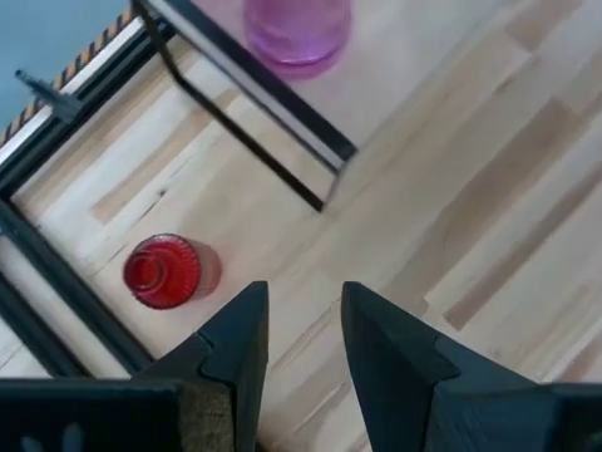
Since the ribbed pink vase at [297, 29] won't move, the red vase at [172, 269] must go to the right in the image to meet it.
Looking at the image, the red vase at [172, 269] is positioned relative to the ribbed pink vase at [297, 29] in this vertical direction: down.
